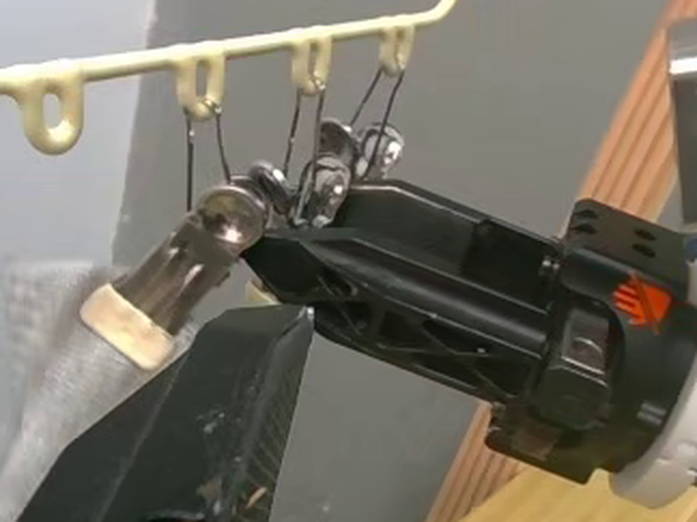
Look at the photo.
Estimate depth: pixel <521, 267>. Depth: 6.9 in.
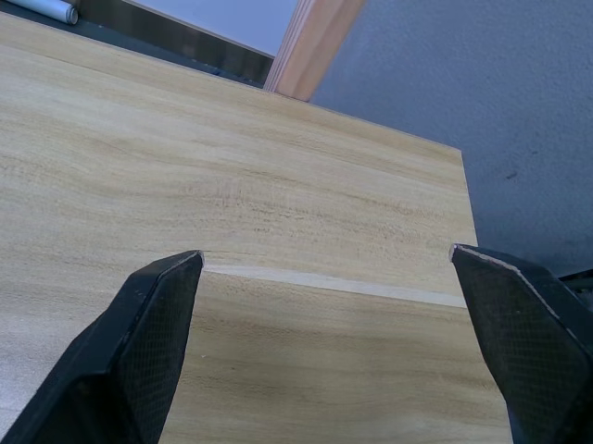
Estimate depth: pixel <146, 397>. Depth: 2.6 in.
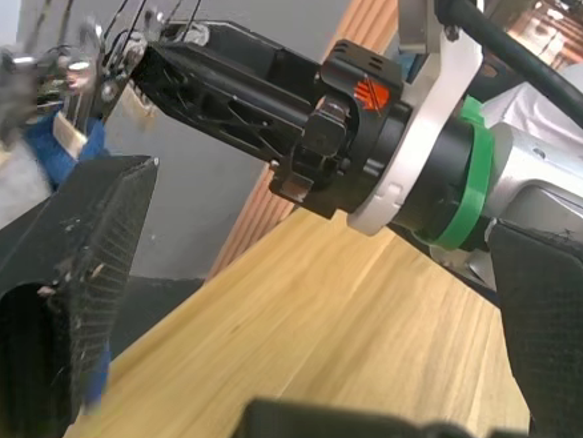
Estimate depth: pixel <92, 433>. Depth: 12.2 in.
